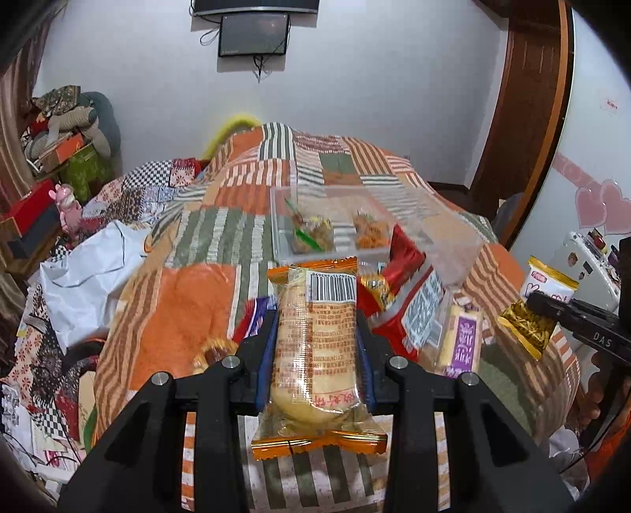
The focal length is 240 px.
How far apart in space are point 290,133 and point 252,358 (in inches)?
29.75

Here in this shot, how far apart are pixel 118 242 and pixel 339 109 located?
1.483 meters

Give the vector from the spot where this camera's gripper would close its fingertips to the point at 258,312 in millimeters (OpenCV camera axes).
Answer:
(-54, 18, 85)

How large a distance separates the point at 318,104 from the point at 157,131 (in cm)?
106.9

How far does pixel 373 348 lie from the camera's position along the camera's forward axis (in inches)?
3.39

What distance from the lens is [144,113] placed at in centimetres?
104.9

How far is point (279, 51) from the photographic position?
3.291 feet

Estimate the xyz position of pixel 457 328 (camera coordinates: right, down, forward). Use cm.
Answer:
(14.5, 7.5, 21.0)

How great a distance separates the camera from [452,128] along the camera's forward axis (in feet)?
5.355

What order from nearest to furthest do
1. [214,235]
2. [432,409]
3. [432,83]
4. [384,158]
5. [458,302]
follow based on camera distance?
[432,409] < [458,302] < [214,235] < [384,158] < [432,83]

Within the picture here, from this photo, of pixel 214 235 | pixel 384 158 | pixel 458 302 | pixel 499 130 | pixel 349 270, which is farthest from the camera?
pixel 499 130

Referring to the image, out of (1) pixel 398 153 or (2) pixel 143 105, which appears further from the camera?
(1) pixel 398 153

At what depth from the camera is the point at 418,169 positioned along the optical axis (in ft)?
6.159

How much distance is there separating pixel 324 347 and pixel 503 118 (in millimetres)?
2411

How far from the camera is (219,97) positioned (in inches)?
45.83

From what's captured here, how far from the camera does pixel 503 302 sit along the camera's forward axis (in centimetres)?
26.7

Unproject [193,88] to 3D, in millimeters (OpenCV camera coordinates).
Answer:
(-742, -1003, 1072)

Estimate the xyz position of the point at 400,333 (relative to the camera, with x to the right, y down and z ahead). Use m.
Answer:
(0.060, 0.056, 0.159)

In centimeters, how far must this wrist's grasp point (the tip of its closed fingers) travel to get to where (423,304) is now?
10.4

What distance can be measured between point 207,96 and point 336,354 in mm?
1597

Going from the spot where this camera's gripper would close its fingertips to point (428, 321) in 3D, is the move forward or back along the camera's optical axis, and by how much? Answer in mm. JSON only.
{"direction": "forward", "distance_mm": 48}

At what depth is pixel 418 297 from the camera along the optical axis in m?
0.184

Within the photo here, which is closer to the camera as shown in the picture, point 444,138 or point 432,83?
point 432,83

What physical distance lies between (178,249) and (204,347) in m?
0.192

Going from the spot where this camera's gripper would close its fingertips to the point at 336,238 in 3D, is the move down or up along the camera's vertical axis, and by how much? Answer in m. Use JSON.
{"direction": "up", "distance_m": 0.059}

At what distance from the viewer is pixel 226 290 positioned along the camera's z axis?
279mm

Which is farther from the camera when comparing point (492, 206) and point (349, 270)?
point (492, 206)
